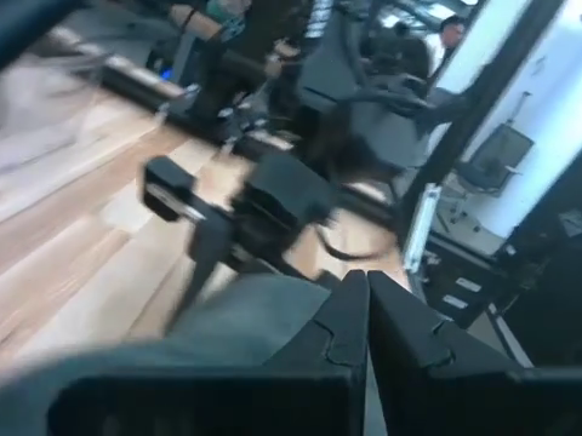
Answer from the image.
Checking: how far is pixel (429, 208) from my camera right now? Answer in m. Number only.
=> 0.609
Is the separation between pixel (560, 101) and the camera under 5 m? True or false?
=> true
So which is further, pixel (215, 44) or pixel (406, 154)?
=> pixel (215, 44)
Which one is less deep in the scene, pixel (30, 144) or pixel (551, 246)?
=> pixel (30, 144)
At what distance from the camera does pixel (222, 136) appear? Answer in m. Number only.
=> 0.622
